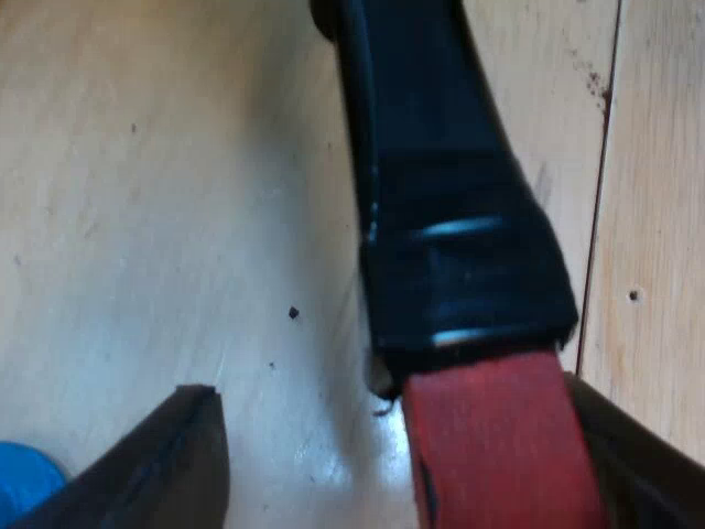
Need to know if the spot at (664, 493) is further from the camera than the spot at (567, 243). Yes or no?
=> no
Range to the dark handle at (441, 165)?
=> The dark handle at (441, 165) has a depth from the camera of 3.6 inches.
Please compute the straight-line distance between the dark handle at (441, 165) and the spot at (376, 312).
=> Going straight from the dark handle at (441, 165) to the spot at (376, 312) covers 0.9 inches.
Can you tell how far the spot at (603, 230) is from the camera?
=> The distance between the camera and the spot at (603, 230) comes out to 9.8 inches.
Which of these two is further from the camera: the spot at (292, 95), the spot at (147, 391)?
=> Between the spot at (292, 95) and the spot at (147, 391), the greater distance from the camera belongs to the spot at (292, 95).
how far away is the spot at (376, 312) from the camera in this shot
=> Relative to the camera, the spot at (376, 312) sits at a depth of 3.3 inches.
Can you measure the spot at (255, 205) to the spot at (664, 493)?
=> Going straight from the spot at (255, 205) to the spot at (664, 493) covers 7.5 inches.
